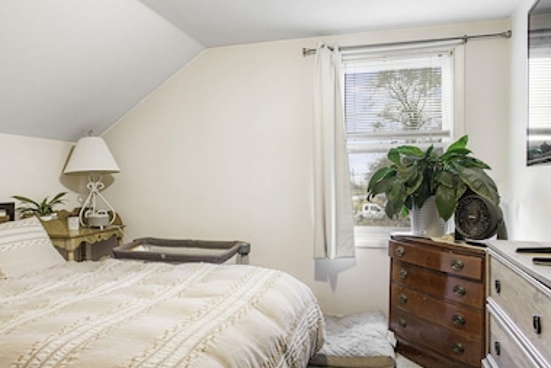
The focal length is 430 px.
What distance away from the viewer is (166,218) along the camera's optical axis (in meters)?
3.88

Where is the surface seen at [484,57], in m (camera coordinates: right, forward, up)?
(1.52, 3.35, 0.93)

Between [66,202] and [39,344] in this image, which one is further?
[66,202]

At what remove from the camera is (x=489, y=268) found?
1.54 meters

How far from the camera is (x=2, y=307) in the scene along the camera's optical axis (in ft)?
5.98

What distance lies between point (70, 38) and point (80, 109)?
90 cm

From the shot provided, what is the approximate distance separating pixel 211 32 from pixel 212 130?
0.82 meters

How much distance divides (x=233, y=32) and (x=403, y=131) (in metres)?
1.56

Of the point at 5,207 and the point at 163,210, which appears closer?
the point at 5,207

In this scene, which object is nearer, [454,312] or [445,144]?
[454,312]

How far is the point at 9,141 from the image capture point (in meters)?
3.09

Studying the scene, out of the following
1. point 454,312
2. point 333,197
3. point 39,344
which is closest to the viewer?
point 39,344

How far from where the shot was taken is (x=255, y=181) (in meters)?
3.72

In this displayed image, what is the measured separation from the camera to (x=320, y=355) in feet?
9.15

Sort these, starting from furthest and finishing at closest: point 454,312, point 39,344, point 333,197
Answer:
point 333,197 → point 454,312 → point 39,344

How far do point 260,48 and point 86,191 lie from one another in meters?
2.08

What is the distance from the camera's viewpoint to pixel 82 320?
1650 mm

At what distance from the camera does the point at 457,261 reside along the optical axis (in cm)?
253

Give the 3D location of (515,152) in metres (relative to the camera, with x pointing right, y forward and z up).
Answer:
(1.63, 3.16, 0.22)

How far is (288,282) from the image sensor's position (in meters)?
2.50

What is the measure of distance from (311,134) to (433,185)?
112 centimetres

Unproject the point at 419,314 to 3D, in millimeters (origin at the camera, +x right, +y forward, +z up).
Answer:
(884, 2815, -816)

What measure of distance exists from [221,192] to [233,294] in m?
1.75
